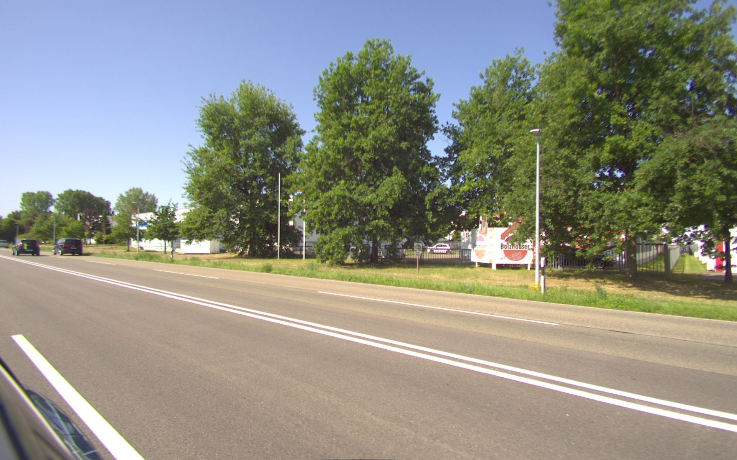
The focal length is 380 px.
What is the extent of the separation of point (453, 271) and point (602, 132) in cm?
943

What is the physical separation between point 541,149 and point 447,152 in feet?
41.3

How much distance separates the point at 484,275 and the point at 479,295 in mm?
8949

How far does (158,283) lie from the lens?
498 inches

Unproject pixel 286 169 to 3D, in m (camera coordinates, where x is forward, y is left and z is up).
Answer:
(39.34, 7.78, 5.96)

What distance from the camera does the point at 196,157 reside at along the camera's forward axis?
34.2m

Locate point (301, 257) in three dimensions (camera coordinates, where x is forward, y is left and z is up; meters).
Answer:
(35.29, 5.60, -2.62)

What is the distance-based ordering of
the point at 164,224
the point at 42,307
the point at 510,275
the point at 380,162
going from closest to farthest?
the point at 42,307
the point at 510,275
the point at 380,162
the point at 164,224

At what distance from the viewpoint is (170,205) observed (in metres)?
48.9

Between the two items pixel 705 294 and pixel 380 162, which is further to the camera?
pixel 380 162

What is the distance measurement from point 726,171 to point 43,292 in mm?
21401

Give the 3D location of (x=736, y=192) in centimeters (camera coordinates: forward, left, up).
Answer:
(1270, -1240, 116)

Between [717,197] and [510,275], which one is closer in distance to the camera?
[717,197]

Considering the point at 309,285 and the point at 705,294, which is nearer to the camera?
the point at 309,285

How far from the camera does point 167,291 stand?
10.4 metres

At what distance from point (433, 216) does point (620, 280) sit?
10408 mm

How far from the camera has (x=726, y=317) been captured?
770 cm

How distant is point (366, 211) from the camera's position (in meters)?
26.5

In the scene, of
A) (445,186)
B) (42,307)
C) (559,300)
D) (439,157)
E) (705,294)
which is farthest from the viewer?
(439,157)

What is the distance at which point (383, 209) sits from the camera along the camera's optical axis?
70.6 feet

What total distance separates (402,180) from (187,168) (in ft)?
65.9

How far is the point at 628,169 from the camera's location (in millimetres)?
16209

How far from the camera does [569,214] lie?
15.6 m
